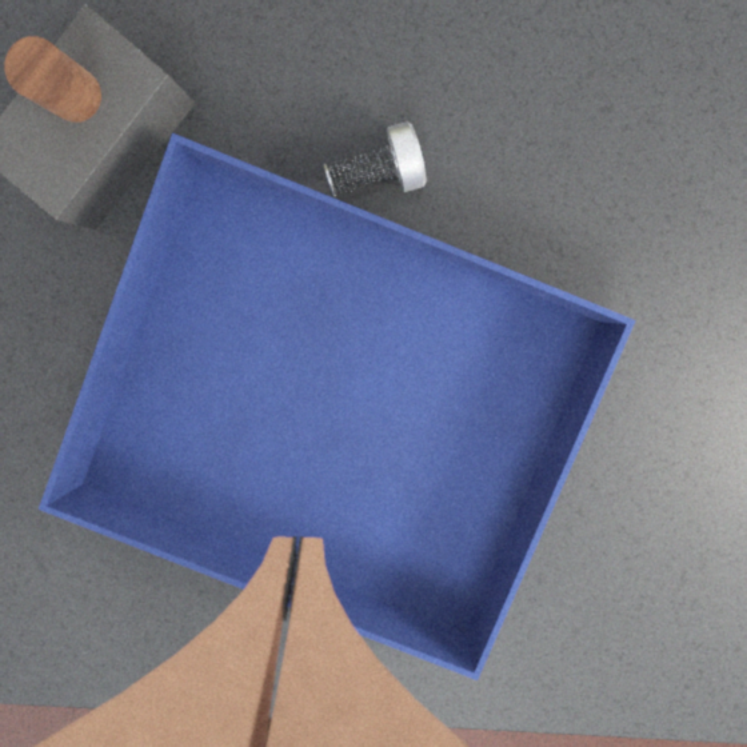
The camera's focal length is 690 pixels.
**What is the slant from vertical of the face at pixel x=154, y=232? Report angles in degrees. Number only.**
0

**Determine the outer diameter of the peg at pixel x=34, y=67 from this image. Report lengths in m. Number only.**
0.03

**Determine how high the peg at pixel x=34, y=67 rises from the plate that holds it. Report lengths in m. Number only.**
0.04

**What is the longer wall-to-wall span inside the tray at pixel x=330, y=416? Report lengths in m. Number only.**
0.27

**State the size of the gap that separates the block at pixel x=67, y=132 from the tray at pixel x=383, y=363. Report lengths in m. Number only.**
0.02

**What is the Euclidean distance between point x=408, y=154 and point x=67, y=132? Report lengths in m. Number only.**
0.19

